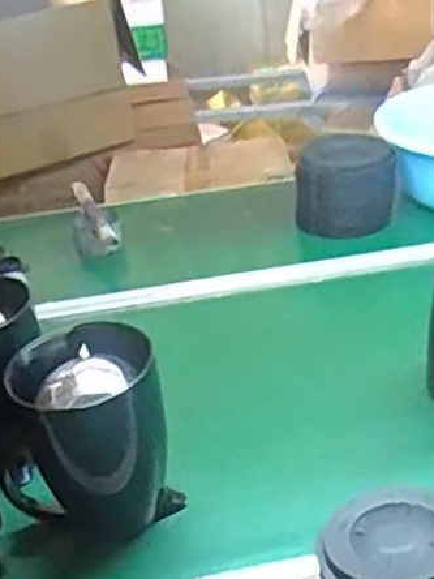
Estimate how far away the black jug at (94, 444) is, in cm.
77.9
